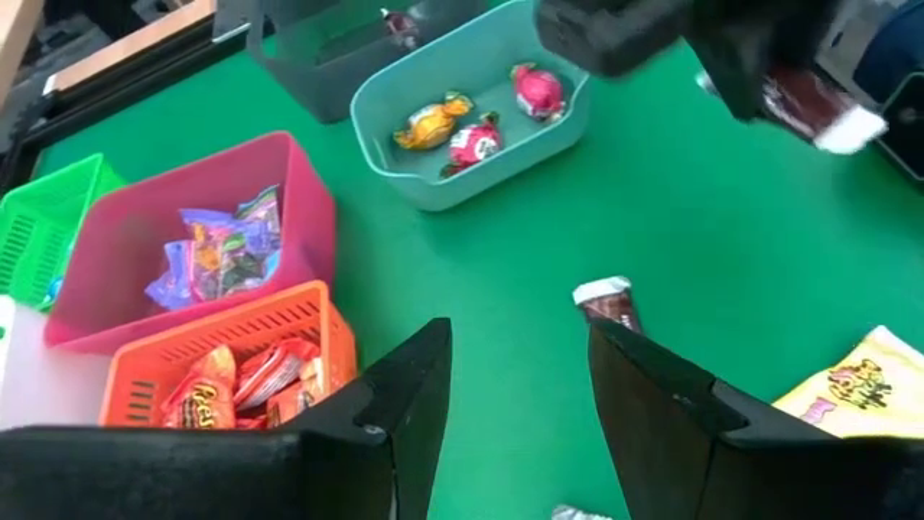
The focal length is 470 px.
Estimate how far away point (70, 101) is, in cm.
57.9
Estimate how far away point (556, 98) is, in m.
0.324
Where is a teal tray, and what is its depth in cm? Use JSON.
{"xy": [571, 123], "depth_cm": 29.5}
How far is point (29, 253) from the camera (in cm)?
42.1
